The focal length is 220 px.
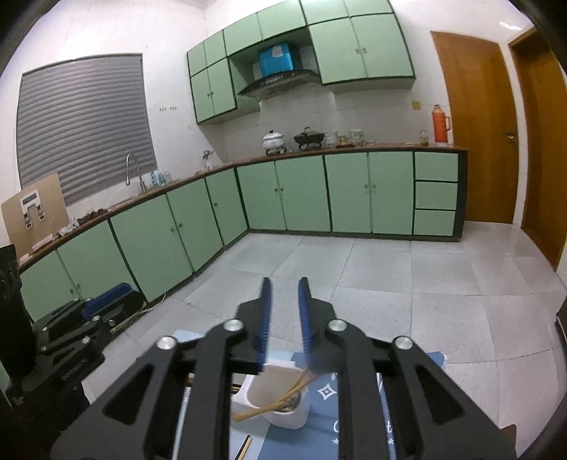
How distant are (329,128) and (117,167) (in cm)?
208.6

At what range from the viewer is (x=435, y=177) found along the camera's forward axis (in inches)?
51.53

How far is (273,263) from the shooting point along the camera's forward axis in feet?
5.620

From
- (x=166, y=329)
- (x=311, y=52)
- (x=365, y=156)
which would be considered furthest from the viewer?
(x=311, y=52)

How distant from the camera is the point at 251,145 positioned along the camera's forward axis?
250.0 cm

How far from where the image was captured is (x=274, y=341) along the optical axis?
1.011 m

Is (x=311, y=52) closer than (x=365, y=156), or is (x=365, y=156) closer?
(x=365, y=156)

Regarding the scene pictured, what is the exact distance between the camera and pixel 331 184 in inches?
68.94

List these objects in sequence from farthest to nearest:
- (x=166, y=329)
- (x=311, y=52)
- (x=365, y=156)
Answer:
(x=311, y=52) > (x=365, y=156) > (x=166, y=329)

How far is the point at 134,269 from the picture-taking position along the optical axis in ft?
4.015

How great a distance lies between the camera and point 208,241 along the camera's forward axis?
5.982 feet

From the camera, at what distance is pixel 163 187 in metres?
1.451

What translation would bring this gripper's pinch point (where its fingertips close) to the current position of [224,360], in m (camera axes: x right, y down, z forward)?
(-0.020, 0.005, -0.070)

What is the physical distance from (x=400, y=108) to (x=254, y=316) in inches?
87.90

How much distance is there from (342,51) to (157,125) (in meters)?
1.875

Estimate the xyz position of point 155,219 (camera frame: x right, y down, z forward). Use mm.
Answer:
(-921, -82, 1348)

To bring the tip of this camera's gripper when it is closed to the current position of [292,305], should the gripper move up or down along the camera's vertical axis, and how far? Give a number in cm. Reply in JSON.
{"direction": "down", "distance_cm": 40.6}

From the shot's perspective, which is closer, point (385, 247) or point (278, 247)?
point (385, 247)

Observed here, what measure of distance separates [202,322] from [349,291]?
0.932 m

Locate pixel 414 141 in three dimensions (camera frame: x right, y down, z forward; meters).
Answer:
(1.247, -0.862, 1.684)

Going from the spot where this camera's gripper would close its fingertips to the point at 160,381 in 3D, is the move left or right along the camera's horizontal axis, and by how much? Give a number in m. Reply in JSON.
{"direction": "left", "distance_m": 0.039}

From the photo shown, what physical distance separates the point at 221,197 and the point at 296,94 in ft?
4.435

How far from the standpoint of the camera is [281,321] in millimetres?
1130

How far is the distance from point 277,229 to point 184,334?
1.775 metres

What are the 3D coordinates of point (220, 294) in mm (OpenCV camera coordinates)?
(-451, 446, 1442)

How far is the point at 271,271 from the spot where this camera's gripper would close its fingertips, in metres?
1.510

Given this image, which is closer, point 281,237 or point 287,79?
point 287,79
